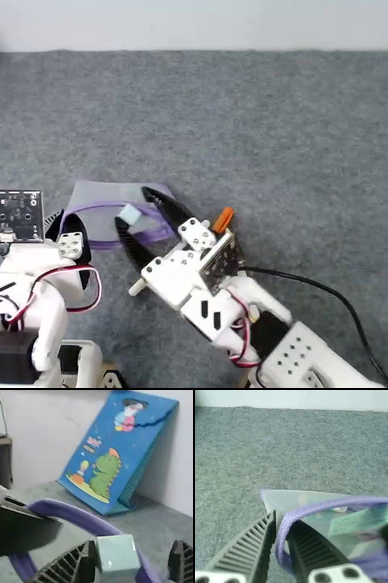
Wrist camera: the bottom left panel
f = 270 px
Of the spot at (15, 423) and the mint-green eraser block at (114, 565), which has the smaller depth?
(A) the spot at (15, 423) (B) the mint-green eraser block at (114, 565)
(B) the mint-green eraser block at (114, 565)
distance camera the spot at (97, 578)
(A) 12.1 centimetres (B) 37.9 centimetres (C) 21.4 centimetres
(A) 12.1 centimetres
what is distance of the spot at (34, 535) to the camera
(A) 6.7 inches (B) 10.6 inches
(A) 6.7 inches
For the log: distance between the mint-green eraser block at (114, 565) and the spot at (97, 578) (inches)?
0.5 inches
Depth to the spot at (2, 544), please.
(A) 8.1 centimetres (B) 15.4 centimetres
(B) 15.4 centimetres
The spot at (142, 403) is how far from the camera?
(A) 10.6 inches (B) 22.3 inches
(B) 22.3 inches
